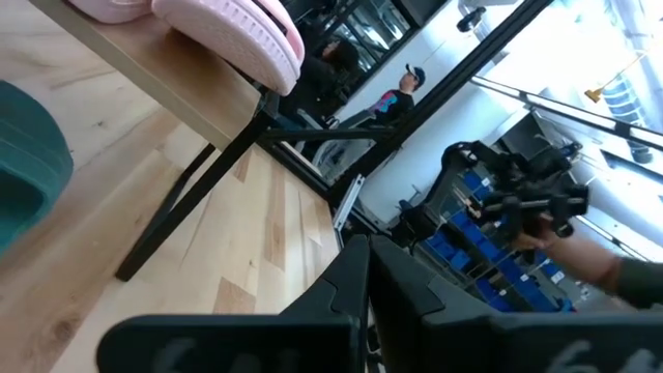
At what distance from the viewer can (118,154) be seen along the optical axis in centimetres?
36.2

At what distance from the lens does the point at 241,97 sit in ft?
1.044

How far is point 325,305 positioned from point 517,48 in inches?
161.33

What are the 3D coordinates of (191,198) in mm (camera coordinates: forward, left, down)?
(239, 103, 6)

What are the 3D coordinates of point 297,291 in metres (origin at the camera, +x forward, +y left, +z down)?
(0.442, 0.049, 0.134)

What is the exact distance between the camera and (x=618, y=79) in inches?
107.54

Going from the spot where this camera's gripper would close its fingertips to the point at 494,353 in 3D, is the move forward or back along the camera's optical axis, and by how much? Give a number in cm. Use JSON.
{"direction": "back", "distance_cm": 7.3}

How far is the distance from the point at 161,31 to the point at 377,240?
10.54 inches

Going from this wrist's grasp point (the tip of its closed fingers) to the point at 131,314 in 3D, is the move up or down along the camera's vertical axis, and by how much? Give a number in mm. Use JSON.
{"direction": "down", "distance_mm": 73}

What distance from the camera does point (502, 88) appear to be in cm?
367.4

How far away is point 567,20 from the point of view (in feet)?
9.487

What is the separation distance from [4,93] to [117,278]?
15.8 centimetres

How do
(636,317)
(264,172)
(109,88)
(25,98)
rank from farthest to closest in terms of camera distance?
(264,172) → (109,88) → (25,98) → (636,317)

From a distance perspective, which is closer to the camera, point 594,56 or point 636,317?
point 636,317

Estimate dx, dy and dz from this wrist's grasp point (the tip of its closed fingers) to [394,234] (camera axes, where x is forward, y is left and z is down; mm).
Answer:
(857, -160, 110)

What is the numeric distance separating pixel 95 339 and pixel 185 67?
200 mm

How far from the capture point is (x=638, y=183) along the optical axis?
326.4 centimetres

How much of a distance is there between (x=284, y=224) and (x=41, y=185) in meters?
0.373

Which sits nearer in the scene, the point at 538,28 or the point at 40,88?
the point at 40,88

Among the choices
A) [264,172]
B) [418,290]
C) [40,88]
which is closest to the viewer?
[418,290]

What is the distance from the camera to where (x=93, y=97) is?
401 millimetres

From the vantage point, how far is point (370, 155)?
82.8 centimetres

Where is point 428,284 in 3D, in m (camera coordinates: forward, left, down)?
(0.070, -0.020, 0.020)

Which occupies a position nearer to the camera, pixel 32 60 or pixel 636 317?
pixel 636 317

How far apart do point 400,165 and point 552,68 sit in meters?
1.834

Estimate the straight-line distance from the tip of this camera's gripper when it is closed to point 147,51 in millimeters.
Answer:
209

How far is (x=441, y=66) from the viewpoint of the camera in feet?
14.240
